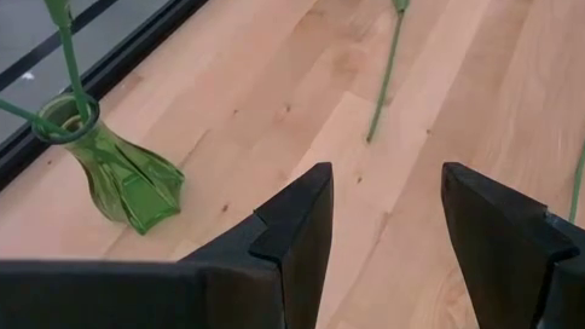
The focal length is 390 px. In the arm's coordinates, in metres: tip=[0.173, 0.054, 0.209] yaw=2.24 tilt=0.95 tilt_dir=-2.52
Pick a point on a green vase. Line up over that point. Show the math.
Green vase: pixel (121, 169)
Going straight down, the gripper lands at: (346, 312)
Gap right in the image ≈ -0.163 m
Gap up in the image ≈ 0.079 m
Image right, in the arm's axes = (cos(yaw), sin(yaw)) = (cos(2.24), sin(2.24)) = (-0.620, 0.784)
Image up, in the arm's axes = (-sin(yaw), cos(yaw)) = (-0.784, -0.620)
Move = gap right × image right + gap up × image up = -0.163 × (-0.620, 0.784) + 0.079 × (-0.784, -0.620) = (0.039, -0.177) m
New position = tip + move = (0.173, 0.054) + (0.039, -0.177) = (0.212, -0.123) m
Length of the move = √(0.039² + (-0.177)²) = 0.181 m
Lined up to begin with (within 0.02 m)? 0.181 ≥ 0.02, so no
